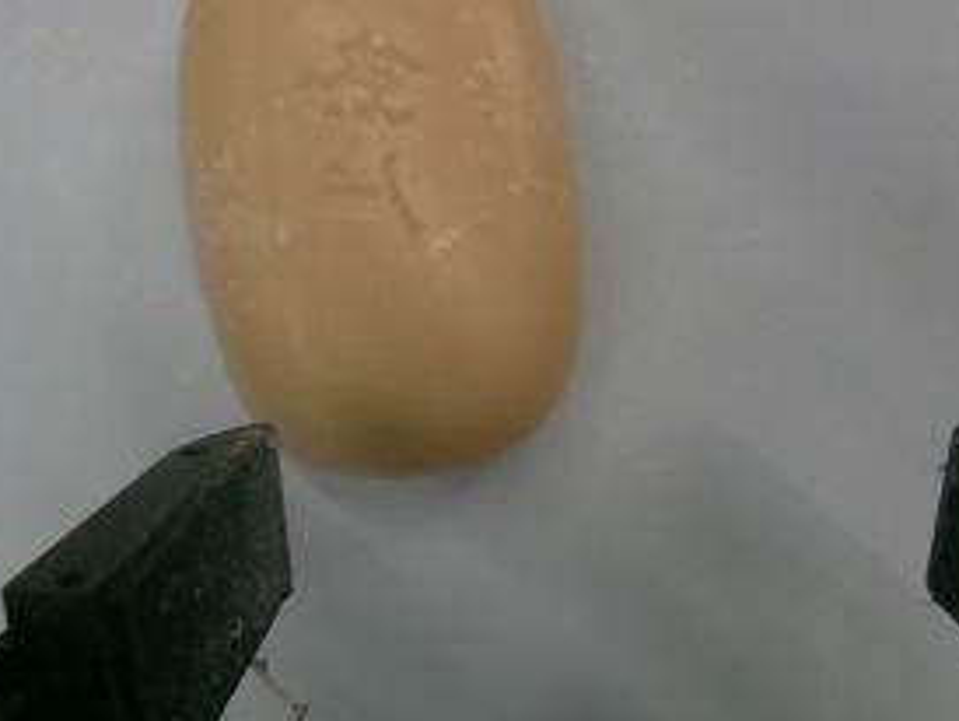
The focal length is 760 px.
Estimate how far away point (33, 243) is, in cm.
12.8
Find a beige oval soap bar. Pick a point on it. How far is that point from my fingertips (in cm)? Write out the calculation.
Where the fingertips would meet: pixel (607, 478), depth ≈ 11.2 cm
Beige oval soap bar: pixel (376, 138), depth ≈ 10.0 cm
Forward = object depth - fingertip depth = 10.0 - 11.2 = -1.2 cm
Right of the fingertips ≈ -3.1 cm
Down from the fingertips ≈ -4.6 cm
Total distance = √(forward² + right² + down²) = √((-1.2)² + (-3.1)² + (-4.6)²) = 5.7 cm
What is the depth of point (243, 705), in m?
0.128
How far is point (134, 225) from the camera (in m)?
0.128
